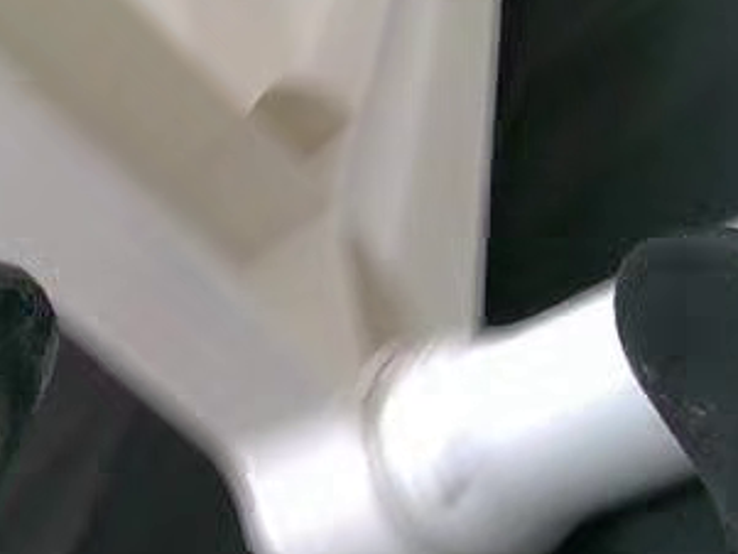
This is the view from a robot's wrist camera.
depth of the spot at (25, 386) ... 9.2 cm.
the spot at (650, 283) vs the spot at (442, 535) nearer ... The spot at (650, 283).
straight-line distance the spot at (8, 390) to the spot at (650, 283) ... 6.2 cm.
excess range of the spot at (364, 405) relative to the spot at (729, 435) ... 11.6 cm.
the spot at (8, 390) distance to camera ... 8.6 cm.
